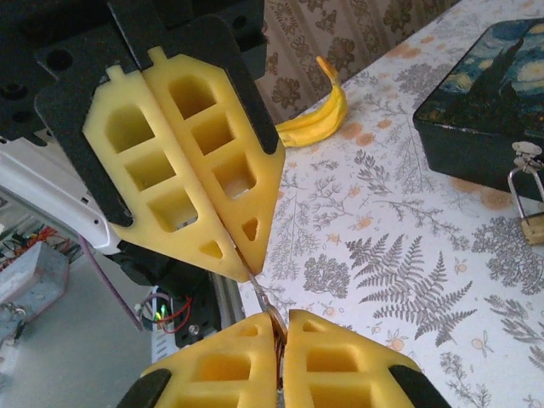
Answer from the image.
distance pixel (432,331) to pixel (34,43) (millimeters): 345
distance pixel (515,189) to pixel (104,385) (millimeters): 586
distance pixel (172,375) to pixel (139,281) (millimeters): 419
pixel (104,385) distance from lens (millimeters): 478
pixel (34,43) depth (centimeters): 8.3
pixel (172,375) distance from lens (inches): 2.4
